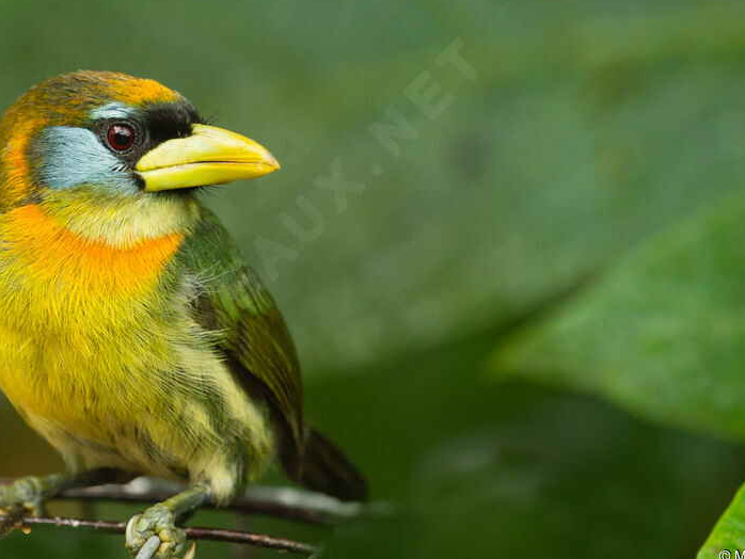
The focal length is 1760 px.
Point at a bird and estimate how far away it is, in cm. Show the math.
Pixel: (127, 307)
Endpoints: (40, 84), (193, 552)
Apparent size = sqrt((193 - 40)^2 + (552 - 84)^2) = 492 px
True size ≈ 8.2 cm
Distance from the camera = focal length * true size / apparent size = 1760 * 8.2 / 492 = 29.3 cm
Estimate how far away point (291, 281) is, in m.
0.383
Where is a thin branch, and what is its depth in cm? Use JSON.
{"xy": [249, 500], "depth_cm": 30.7}
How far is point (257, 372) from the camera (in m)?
0.302
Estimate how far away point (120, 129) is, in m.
0.284
